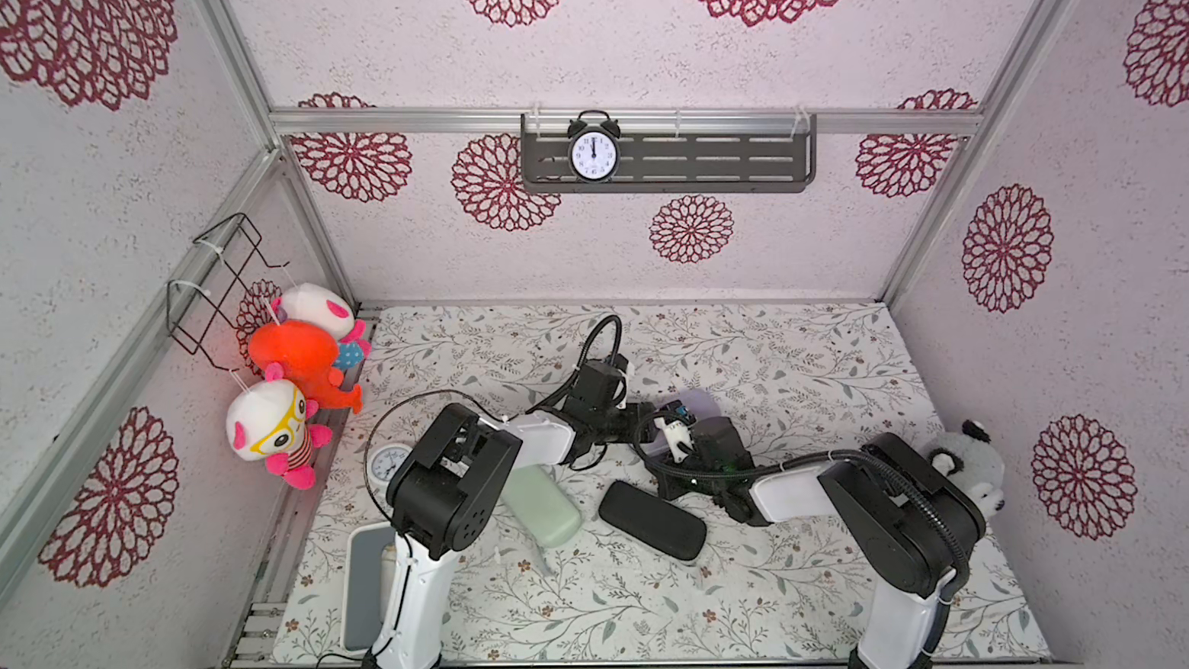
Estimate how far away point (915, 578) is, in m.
0.503
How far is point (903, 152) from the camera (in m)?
1.020
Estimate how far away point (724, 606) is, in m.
0.845
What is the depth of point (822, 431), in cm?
103.9
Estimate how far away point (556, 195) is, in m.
1.088
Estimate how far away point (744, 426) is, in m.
1.043
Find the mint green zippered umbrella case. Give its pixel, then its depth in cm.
(549, 513), 91.0 cm
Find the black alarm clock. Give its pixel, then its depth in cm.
(594, 155), 92.0 cm
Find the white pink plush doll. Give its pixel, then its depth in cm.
(307, 303), 96.1 cm
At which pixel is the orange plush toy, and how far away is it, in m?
(290, 349), 0.916 m
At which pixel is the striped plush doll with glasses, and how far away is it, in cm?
(267, 419), 81.3 cm
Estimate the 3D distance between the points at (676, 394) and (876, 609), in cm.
54.3
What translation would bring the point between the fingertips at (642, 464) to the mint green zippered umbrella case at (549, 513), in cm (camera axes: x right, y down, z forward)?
-15.6, 6.5, -7.1
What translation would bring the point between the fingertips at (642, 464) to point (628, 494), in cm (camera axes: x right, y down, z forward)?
-2.8, 3.9, -5.6
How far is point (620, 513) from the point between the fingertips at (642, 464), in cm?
10.6
